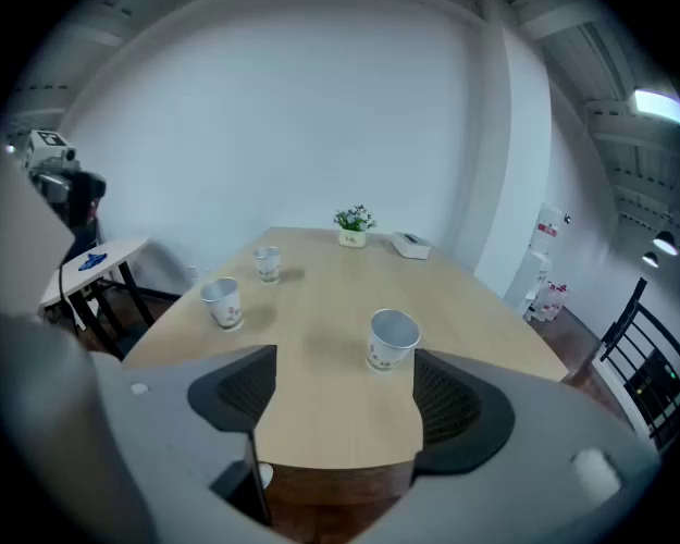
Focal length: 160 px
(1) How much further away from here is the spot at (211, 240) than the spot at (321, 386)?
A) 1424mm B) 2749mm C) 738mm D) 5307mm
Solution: C
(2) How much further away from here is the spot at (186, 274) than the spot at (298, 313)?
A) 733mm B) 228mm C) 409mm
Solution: A
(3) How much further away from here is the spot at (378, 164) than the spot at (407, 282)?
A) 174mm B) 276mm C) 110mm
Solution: B
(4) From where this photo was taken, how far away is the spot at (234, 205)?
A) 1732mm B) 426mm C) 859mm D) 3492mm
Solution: C
